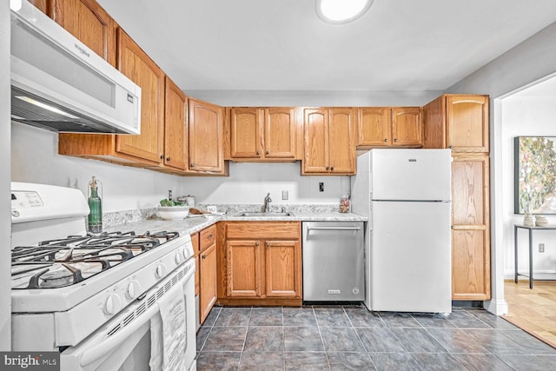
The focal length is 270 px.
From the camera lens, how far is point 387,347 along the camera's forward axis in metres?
1.96

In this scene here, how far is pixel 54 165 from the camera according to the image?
1533 millimetres

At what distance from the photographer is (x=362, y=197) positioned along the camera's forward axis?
2766mm

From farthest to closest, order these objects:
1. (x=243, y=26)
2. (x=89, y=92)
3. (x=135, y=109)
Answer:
(x=243, y=26)
(x=135, y=109)
(x=89, y=92)

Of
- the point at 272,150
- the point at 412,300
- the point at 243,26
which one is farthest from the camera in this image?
the point at 272,150

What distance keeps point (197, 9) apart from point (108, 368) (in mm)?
2001

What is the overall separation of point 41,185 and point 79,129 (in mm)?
333

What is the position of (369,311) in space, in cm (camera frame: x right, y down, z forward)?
(86, 119, 253)

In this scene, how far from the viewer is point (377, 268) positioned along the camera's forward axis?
248 centimetres

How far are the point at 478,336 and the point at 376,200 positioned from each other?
1.29 metres

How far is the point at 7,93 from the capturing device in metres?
0.55

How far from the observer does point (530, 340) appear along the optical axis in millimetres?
2043

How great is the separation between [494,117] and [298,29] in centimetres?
204

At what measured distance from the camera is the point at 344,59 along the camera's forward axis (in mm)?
2473

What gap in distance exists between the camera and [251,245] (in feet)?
8.70

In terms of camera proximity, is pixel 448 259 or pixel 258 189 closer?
pixel 448 259

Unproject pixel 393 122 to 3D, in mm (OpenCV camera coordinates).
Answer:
(1310, -712, 3059)

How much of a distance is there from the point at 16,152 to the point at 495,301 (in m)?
3.71

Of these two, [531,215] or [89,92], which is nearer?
[89,92]

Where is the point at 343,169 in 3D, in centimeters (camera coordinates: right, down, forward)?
(74, -18, 302)

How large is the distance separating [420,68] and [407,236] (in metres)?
1.67

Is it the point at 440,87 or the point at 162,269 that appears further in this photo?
the point at 440,87

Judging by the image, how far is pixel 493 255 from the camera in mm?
2543
